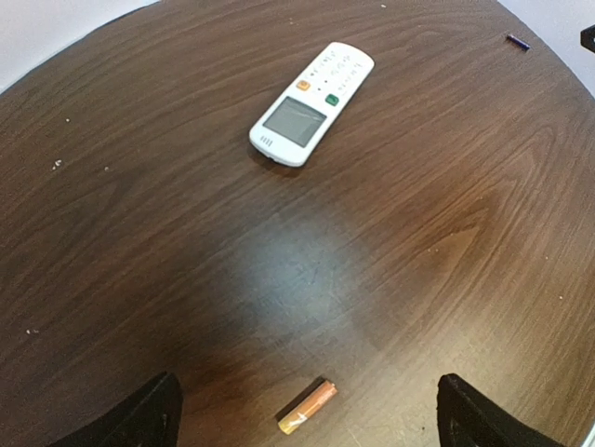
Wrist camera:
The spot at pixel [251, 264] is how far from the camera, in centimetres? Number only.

20.6

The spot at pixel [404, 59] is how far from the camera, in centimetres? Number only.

29.4

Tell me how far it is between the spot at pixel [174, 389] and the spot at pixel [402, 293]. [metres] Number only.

0.166

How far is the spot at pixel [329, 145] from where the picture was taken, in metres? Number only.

0.243

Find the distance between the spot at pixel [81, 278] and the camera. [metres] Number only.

0.185

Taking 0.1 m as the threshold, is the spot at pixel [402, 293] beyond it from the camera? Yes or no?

yes

